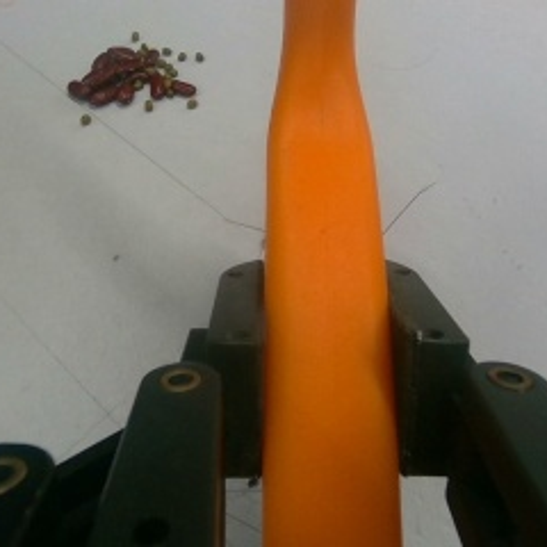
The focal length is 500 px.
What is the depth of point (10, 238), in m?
0.22
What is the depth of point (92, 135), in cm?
24.8
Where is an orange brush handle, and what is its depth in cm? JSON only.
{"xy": [329, 404], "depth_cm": 7.9}
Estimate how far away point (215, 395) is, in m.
0.07
